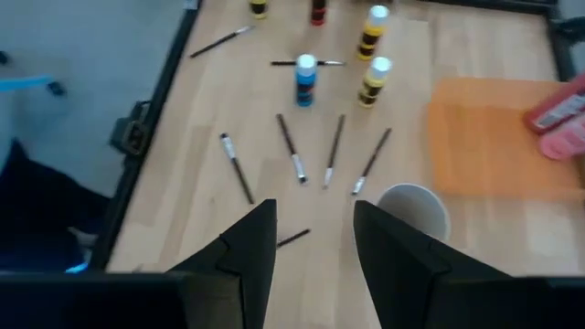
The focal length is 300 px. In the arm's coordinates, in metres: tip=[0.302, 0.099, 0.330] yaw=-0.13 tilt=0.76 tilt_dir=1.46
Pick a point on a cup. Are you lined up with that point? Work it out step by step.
Cup: at (409, 201)
Where the gripper would land if it went straight down: (301, 270)
Offset right in the picture ≈ 0.134 m
Offset up in the picture ≈ 0.078 m
Picture right, in the arm's axes = (cos(yaw), sin(yaw)) = (cos(-0.13), sin(-0.13)) = (0.992, -0.130)
Picture up, in the arm's axes = (-sin(yaw), cos(yaw)) = (0.130, 0.992)
Move = offset right × picture right + offset up × picture up = 0.134 × (0.992, -0.130) + 0.078 × (0.130, 0.992) = (0.143, 0.060) m
Goal = tip + move = (0.302, 0.099) + (0.143, 0.060) = (0.445, 0.159) m
Length of the move = √(0.143² + 0.060²) = 0.155 m
Lined up (within 0.02 m)? 0.155 ≥ 0.02, so no
